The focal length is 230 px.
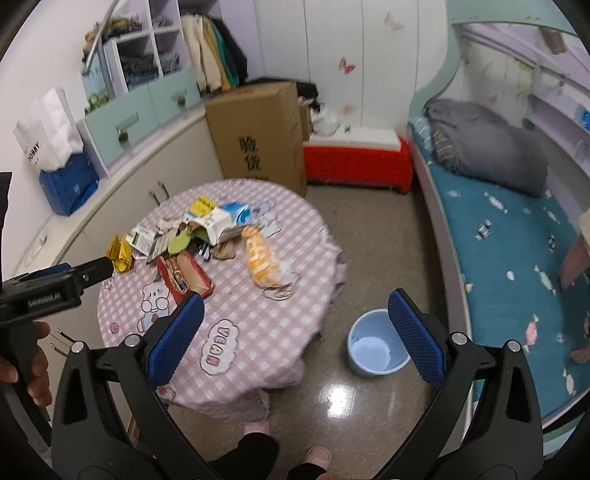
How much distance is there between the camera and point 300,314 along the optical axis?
0.349 m

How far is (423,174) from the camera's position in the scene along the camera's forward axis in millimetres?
1201

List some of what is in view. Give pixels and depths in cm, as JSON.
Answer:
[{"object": "light blue bucket", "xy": [375, 345], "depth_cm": 87.6}, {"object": "yellow wrapper", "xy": [120, 253], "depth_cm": 41.5}, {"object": "red flat box", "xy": [183, 277], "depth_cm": 36.2}, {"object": "red bench", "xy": [357, 162], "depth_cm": 148.7}, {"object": "orange snack bag", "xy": [260, 258], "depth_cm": 38.6}, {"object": "blue-white carton", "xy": [226, 218], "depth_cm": 43.5}]

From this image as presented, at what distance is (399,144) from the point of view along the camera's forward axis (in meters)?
1.378

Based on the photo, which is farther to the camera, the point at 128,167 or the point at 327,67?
the point at 327,67

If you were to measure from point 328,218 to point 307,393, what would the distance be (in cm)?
106.6

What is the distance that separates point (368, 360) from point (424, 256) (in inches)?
27.73

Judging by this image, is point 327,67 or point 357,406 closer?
point 357,406

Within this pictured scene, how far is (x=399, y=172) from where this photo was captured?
57.45 inches

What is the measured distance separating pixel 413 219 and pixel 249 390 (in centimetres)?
147.2

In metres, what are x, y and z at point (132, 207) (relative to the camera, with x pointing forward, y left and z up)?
(0.731, 0.649, 0.078)

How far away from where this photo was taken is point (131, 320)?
0.350m

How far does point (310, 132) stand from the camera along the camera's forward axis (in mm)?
1523

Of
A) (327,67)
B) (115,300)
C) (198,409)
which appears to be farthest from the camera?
(327,67)

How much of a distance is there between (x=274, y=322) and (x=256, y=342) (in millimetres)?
46

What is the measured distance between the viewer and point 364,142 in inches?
56.02

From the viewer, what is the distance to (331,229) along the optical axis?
1.429 metres

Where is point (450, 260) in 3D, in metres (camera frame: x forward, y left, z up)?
(0.768, -0.626, -0.136)
